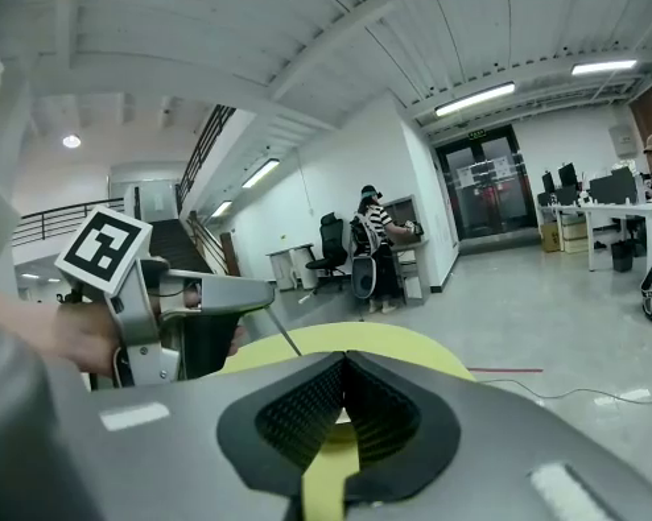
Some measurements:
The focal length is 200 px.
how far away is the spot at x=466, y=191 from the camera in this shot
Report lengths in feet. ~11.0ft
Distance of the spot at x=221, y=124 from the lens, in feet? ~9.2ft
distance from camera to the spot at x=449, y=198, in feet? ~11.9ft
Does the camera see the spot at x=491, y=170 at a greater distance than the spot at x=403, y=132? yep
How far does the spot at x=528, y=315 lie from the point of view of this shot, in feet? ~3.6ft
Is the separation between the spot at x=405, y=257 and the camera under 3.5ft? nope
